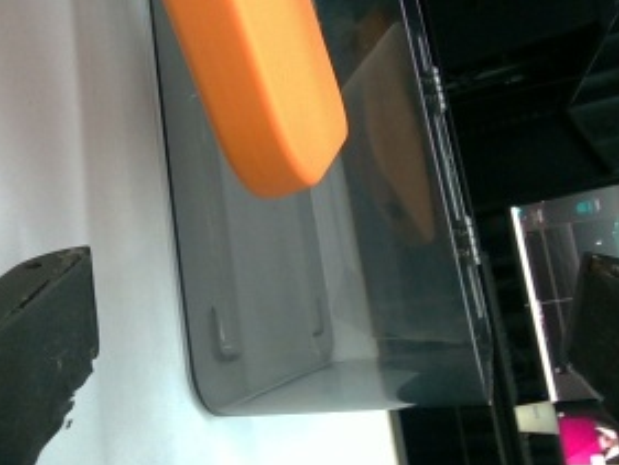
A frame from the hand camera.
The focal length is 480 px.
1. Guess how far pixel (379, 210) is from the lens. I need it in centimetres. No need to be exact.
15 cm
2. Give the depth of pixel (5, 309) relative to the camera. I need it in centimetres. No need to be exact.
6 cm
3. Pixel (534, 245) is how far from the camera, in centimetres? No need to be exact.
146 cm
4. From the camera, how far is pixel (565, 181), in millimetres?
1451 mm
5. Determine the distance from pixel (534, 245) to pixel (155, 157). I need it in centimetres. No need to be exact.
147 cm
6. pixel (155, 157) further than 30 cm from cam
No
